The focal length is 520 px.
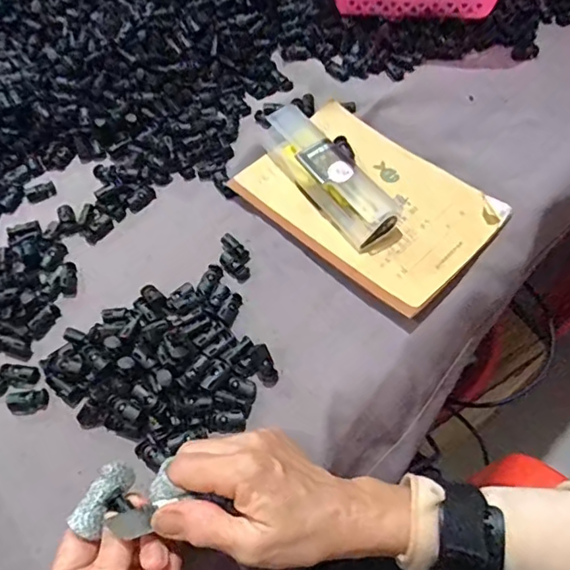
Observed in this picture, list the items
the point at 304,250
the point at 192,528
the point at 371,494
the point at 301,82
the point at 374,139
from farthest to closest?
the point at 301,82
the point at 374,139
the point at 304,250
the point at 371,494
the point at 192,528

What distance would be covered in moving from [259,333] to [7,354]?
0.635ft

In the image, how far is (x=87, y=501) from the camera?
31.0cm

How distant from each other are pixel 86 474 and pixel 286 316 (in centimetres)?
18.4

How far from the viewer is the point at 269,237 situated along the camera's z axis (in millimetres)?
463

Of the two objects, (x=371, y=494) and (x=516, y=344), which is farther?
(x=516, y=344)

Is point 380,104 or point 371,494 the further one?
point 380,104

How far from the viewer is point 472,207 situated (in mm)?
452

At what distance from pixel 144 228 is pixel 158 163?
0.07m

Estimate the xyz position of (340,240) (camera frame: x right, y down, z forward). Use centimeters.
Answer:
(4.7, -3.8, 44.3)

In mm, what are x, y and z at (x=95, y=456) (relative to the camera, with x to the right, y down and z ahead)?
(-132, 119, 365)

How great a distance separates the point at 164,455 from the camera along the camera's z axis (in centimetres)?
36.0

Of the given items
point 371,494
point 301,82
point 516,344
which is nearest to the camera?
point 371,494

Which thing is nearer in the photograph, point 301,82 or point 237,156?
point 237,156

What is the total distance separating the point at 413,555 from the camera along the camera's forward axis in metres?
0.30

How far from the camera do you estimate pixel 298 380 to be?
39.4 centimetres

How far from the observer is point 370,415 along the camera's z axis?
0.39 m

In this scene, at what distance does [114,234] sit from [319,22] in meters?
0.32

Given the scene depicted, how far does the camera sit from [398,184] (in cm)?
47.7

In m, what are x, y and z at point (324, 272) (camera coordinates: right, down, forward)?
(0.033, -0.011, 0.443)

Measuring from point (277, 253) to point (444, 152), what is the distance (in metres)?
0.19

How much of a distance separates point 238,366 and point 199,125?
25.6cm

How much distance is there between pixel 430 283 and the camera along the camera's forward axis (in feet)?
1.38
